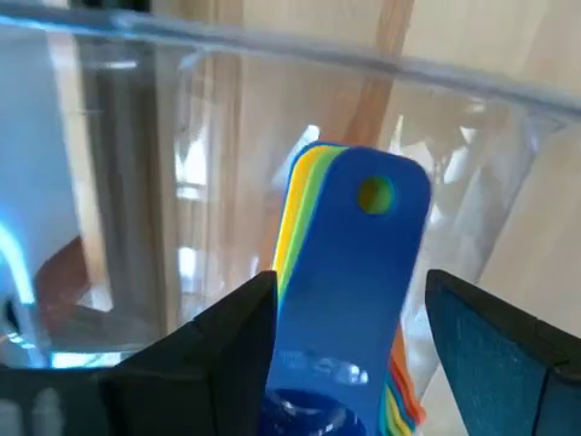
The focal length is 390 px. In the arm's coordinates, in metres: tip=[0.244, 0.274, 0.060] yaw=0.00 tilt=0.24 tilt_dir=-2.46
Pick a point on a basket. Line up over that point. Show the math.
Basket: at (173, 182)
Spot straight below the gripper: (357, 289)
Offset right in the picture: about -0.090 m
Offset up in the picture: about 0.000 m
Picture right, in the arm's axes = (cos(yaw), sin(yaw)) = (cos(0.00), sin(0.00)) = (1.000, 0.000)
Picture up, in the arm's axes = (-sin(yaw), cos(yaw)) = (0.000, 1.000)
Move = offset right * picture right + offset up * picture up = -0.090 * (1.000, 0.000) + 0.000 * (0.000, 1.000) = (-0.090, 0.000) m
Target = tip + move = (0.244, 0.274) + (-0.090, 0.000) = (0.154, 0.274) m
Length of the move = sqrt((-0.090)^2 + 0.000^2) = 0.090 m
Lined up before moving (within 0.02 m)? 0.090 >= 0.02, so no
